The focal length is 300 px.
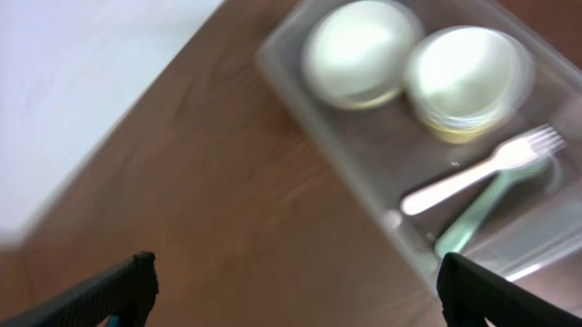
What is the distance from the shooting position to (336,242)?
0.369m

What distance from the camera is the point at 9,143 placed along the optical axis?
479 mm

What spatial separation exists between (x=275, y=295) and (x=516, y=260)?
0.278 m

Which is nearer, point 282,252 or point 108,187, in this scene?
point 282,252

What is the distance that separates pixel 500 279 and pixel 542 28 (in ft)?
1.173

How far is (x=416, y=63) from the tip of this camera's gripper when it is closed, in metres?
0.209

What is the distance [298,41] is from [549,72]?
0.293 m

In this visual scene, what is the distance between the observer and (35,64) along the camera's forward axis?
41.3cm

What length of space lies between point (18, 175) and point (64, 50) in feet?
0.904

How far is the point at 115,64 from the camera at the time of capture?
18.75 inches

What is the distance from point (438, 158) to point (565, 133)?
0.116m

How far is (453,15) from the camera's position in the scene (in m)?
0.342

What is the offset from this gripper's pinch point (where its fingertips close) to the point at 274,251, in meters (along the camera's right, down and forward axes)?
(-0.024, 0.084, 0.306)

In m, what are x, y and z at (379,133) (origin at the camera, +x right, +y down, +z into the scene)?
(0.106, -0.037, 0.361)

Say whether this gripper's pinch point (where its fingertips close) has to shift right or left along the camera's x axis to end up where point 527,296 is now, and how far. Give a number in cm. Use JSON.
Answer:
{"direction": "right", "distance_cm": 5.3}

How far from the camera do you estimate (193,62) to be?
0.493 metres

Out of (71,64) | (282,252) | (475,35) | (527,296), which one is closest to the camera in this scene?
(527,296)

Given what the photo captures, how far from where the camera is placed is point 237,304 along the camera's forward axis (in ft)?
1.360

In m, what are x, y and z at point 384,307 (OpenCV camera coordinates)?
(0.106, 0.166, 0.340)

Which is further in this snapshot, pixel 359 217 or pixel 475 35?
pixel 359 217

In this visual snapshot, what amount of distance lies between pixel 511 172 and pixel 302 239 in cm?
24.6

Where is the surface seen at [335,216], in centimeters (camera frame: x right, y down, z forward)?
(5.3, 6.6, 37.3)

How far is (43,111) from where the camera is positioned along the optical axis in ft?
1.535

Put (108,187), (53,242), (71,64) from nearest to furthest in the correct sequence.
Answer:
(71,64) → (108,187) → (53,242)

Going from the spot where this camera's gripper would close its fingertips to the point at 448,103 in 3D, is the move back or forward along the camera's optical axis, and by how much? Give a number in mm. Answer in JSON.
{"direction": "forward", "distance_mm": 133}

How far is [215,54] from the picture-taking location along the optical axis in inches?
18.75

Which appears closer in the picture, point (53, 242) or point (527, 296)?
point (527, 296)
